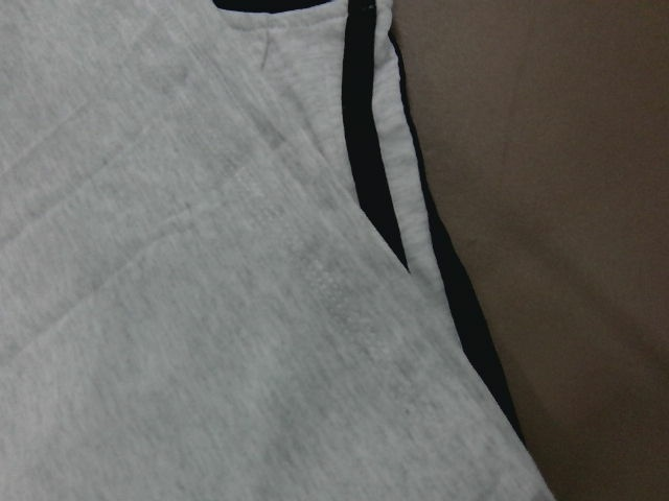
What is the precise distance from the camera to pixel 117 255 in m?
0.182

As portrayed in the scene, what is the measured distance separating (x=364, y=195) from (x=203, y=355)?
7.8 cm

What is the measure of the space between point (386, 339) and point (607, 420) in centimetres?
7.1

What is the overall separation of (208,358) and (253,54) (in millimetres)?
114

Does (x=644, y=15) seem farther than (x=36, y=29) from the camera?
No

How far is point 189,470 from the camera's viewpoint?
0.159 meters

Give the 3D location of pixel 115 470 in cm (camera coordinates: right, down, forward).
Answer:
(-7.5, 7.5, 16.4)

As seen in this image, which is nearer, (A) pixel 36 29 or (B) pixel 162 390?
(B) pixel 162 390

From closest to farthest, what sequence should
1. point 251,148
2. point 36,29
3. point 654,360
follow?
1. point 654,360
2. point 251,148
3. point 36,29

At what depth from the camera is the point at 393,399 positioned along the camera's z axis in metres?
0.152

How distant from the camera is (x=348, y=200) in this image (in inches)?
6.59

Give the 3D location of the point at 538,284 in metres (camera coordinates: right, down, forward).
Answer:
(0.066, 0.011, 0.156)

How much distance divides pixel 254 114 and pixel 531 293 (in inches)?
4.58

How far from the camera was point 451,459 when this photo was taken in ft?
0.478

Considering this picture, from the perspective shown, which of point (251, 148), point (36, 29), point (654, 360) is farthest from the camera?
point (36, 29)

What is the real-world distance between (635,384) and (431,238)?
0.249 feet

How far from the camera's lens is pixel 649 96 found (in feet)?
0.524

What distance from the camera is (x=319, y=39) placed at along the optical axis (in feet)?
0.593

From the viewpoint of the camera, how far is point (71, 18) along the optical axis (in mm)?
203

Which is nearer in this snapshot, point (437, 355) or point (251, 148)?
point (437, 355)

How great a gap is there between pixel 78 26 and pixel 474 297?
7.60 inches

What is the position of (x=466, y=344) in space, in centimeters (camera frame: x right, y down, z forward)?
(4.2, 3.1, 15.4)

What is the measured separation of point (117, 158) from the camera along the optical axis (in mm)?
190
